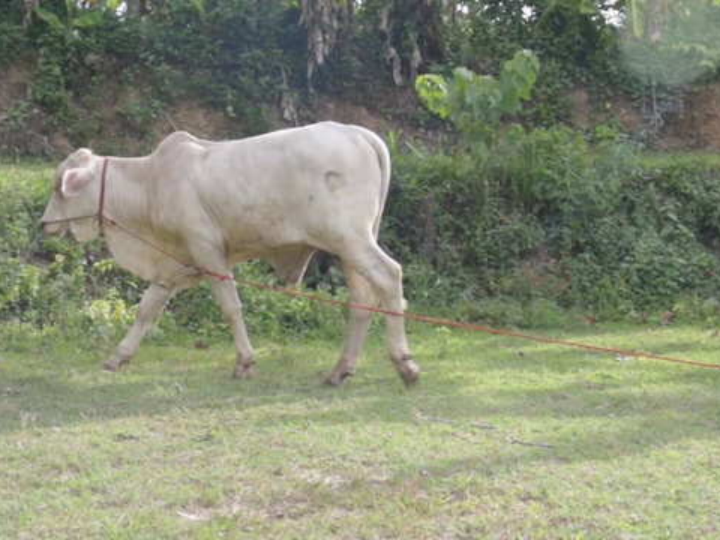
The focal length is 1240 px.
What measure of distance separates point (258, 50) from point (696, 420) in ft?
30.2

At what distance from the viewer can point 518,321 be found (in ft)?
34.7

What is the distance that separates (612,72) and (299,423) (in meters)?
10.4

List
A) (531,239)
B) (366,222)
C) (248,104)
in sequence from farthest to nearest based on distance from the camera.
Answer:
(248,104), (531,239), (366,222)

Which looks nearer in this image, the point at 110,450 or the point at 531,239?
the point at 110,450

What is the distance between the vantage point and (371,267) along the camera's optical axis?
7.40m

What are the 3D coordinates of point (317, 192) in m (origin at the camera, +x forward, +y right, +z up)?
(7.42, -0.26, 0.46)

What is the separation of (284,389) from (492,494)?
2673mm

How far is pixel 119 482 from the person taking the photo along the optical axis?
212 inches

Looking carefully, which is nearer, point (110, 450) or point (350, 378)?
point (110, 450)

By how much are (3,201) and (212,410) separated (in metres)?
4.48

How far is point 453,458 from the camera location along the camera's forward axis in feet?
18.6

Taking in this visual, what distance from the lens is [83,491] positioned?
5.27 metres

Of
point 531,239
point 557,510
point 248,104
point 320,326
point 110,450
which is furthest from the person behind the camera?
point 248,104

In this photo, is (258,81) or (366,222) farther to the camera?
(258,81)

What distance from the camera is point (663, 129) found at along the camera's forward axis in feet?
51.1

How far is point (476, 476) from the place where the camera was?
5.33 meters

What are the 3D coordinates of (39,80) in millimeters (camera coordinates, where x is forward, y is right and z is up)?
(13939, -3567, 2115)

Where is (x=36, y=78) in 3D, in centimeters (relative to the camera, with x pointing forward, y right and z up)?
(1400, -362, 214)

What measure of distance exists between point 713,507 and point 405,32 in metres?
10.9

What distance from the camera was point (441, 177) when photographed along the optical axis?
1208cm

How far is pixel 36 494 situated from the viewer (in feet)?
17.1

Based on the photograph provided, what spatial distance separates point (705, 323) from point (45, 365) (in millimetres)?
5533
